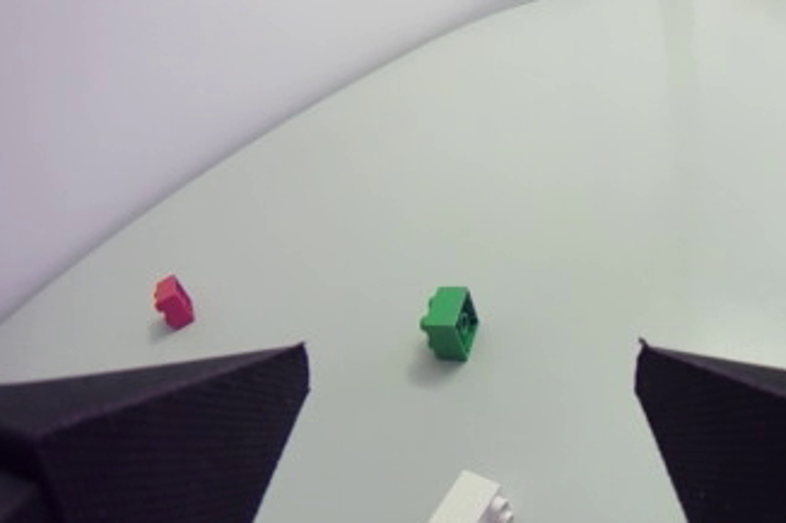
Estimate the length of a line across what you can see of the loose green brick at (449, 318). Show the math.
Actual span ≈ 4.2 cm
Endpoints: (449, 288), (449, 360)
Span in pixels = 360 - 288 = 72 px
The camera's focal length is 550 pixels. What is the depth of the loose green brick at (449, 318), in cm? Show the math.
Distance = focal length × actual span / span in pixels = 550 × 4.2 / 72 = 32.1 cm
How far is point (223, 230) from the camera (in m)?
0.508
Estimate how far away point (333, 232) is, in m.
0.458
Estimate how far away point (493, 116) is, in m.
0.564
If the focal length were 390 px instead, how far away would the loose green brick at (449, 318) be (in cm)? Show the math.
Distance = focal length × actual span / span in pixels = 390 × 4.2 / 72 = 22.8 cm
